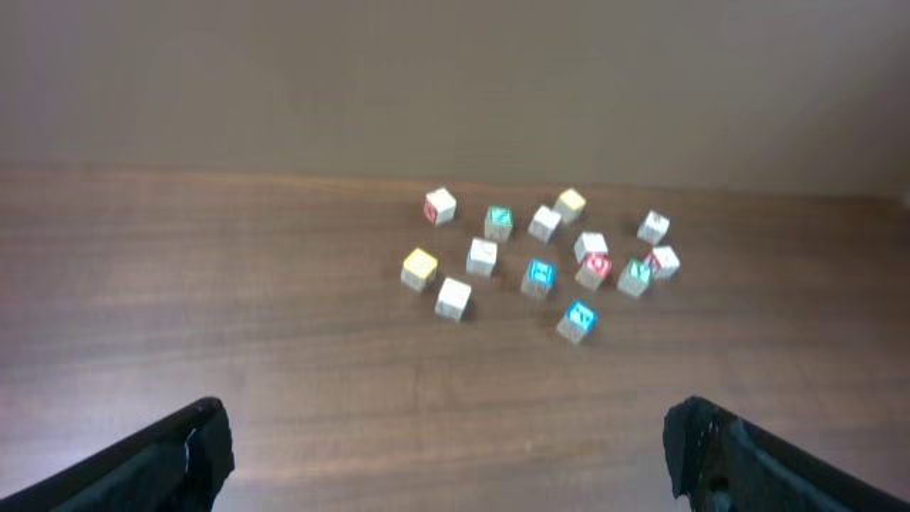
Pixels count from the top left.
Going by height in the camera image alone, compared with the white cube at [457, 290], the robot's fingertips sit lower.
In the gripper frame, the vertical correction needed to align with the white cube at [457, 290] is 0.18 meters down.
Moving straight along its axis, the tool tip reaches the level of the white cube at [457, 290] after 0.37 meters.
